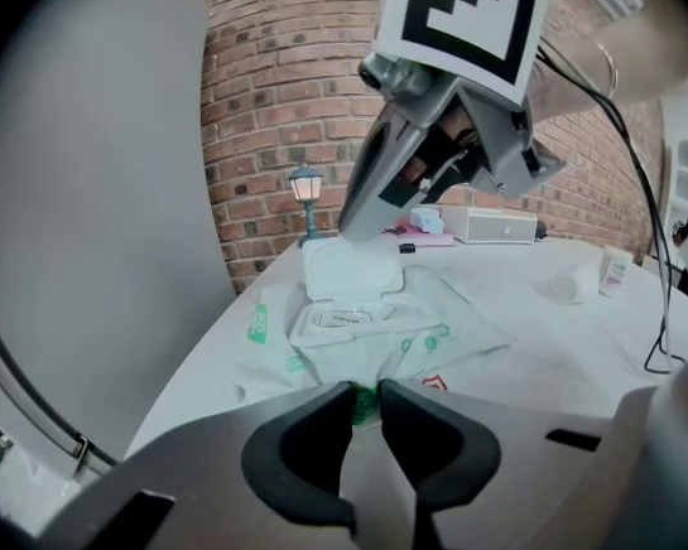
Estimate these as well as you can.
At what distance from the camera does the wet wipes pack at pixel (397, 338) appear?
1: 0.473m
2: 0.118m
3: 0.236m
4: 0.059m
-> 2: 0.118m
As seen in the photo, which lies farther from the camera: the white lid at pixel (351, 268) or pixel (263, 226)?
1: pixel (263, 226)
2: the white lid at pixel (351, 268)
-> 1: pixel (263, 226)
By what amount is pixel (518, 210) deeper than pixel (301, 202)?
1: 0.130m
2: 0.019m
3: 0.036m
4: 0.068m
-> 4: 0.068m
Between pixel (313, 347) and pixel (451, 201), which is nearer the lens?
1: pixel (451, 201)
2: pixel (313, 347)
-> 2: pixel (313, 347)
Can you tell how far pixel (516, 276) is from the camera?
1: 0.235m
2: 0.122m
3: 0.454m
-> 1: 0.235m
Where along the depth axis is pixel (434, 290), counting from the camera?
1: 0.272m
2: 0.141m
-> 2: 0.141m
Give the 3D distance separating the white lid at pixel (351, 268) and pixel (434, 290).
1: 0.025m
2: 0.050m
3: 0.035m
4: 0.071m
-> 4: 0.071m
